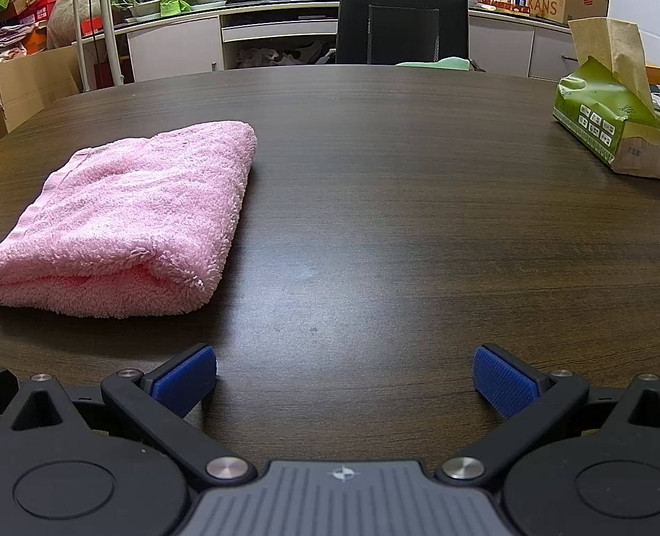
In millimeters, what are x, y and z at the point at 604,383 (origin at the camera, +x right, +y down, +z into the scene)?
(118, 51, 137)

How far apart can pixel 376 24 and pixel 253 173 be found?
1.172 m

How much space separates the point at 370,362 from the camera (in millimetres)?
156

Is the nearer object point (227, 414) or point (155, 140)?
point (227, 414)

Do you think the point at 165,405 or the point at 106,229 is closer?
the point at 165,405

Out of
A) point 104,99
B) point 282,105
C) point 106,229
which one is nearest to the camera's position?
point 106,229

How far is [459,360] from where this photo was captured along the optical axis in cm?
15.5

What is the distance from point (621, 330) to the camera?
0.518ft

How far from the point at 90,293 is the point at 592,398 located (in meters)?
0.200

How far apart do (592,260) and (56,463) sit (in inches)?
10.02

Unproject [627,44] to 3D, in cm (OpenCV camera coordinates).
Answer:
(26.8, -20.3, 24.2)

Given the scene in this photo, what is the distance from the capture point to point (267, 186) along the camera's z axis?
265 millimetres

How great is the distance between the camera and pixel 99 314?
17.0cm

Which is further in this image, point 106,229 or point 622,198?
point 622,198

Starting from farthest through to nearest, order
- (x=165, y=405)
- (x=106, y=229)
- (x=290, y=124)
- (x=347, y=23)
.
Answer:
1. (x=347, y=23)
2. (x=290, y=124)
3. (x=106, y=229)
4. (x=165, y=405)

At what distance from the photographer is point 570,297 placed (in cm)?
17.8

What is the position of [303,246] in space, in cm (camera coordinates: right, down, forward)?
(-1.4, -1.2, 21.4)

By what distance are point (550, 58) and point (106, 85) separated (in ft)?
6.389

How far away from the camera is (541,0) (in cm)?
134.9

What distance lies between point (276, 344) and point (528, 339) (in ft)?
0.362

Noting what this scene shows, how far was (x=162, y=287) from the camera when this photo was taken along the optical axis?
0.166 meters

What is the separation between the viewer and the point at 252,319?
0.575ft

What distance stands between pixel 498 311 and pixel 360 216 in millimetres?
100
